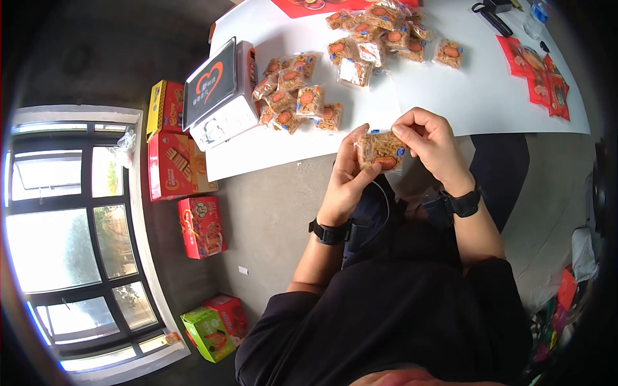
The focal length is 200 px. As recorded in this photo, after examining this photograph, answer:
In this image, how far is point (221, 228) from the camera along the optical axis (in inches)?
54.80

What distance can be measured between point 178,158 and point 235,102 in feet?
2.79

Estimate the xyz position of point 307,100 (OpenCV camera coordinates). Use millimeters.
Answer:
(-1, -207, 439)

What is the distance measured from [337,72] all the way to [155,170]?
117.2 centimetres

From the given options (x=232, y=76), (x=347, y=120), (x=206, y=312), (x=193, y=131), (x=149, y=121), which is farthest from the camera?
(x=206, y=312)

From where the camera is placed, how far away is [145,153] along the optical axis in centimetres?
105.8

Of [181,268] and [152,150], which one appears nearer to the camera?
[152,150]

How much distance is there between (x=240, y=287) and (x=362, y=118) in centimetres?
145.9

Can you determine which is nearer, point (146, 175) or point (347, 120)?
point (347, 120)

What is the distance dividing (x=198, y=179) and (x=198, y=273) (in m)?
0.75

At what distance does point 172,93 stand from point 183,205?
834 millimetres

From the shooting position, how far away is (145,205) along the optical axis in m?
1.05

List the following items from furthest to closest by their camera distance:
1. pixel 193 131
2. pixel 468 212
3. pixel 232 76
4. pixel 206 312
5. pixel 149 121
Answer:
pixel 206 312 > pixel 149 121 > pixel 193 131 > pixel 232 76 > pixel 468 212

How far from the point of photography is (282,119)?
0.49m

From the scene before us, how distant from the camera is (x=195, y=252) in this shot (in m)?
1.20

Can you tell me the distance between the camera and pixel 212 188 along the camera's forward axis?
1.36m

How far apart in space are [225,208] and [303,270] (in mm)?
1178

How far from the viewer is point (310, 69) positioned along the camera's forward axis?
1.568ft

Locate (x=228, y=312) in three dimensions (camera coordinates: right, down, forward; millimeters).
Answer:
(-609, 953, 1209)

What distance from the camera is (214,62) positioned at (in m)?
0.56

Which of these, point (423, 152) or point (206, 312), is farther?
point (206, 312)

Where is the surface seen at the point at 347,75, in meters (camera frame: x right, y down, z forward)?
(0.097, -0.272, 0.417)

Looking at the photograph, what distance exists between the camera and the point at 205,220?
1.26m
